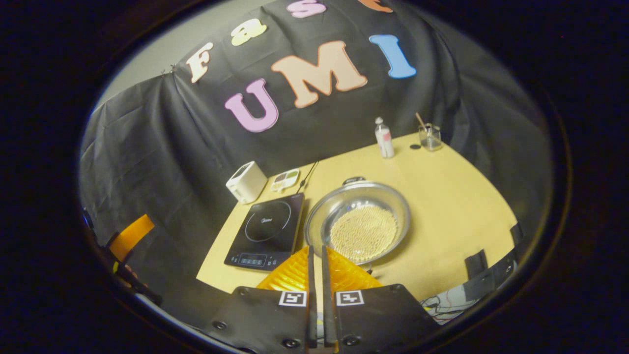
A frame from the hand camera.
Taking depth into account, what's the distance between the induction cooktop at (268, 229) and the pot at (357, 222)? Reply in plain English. The segment joining the induction cooktop at (268, 229) and the pot at (357, 222) has a length of 28.3 cm.
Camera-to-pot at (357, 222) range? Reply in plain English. The camera is separated from the pot at (357, 222) by 42.6 cm.
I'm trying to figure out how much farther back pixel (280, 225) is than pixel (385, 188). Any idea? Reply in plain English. Behind pixel (385, 188), at a greater camera distance, sits pixel (280, 225), by 6.5 cm.
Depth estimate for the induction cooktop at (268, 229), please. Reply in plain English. Looking through the camera, the induction cooktop at (268, 229) is about 47.9 cm away.
